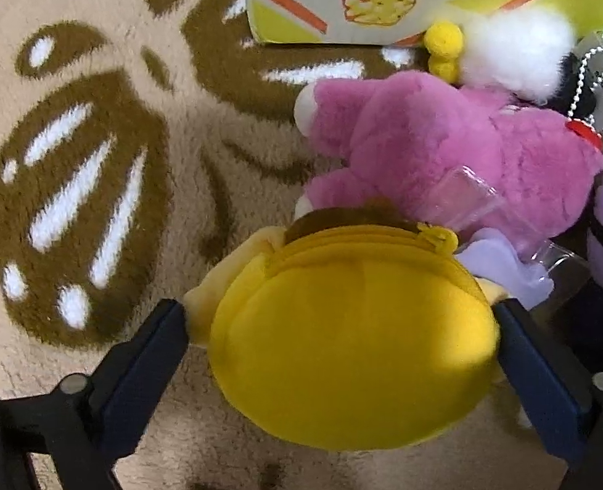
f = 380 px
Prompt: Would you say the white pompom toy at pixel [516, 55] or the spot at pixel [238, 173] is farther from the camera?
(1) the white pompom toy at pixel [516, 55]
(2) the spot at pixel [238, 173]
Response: (2) the spot at pixel [238, 173]

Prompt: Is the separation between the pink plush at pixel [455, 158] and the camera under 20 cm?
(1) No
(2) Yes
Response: (2) Yes

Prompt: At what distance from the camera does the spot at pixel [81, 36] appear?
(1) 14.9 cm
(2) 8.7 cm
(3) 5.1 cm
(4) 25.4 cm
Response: (1) 14.9 cm

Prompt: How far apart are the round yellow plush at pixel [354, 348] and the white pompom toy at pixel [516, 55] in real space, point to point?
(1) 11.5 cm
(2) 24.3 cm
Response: (1) 11.5 cm

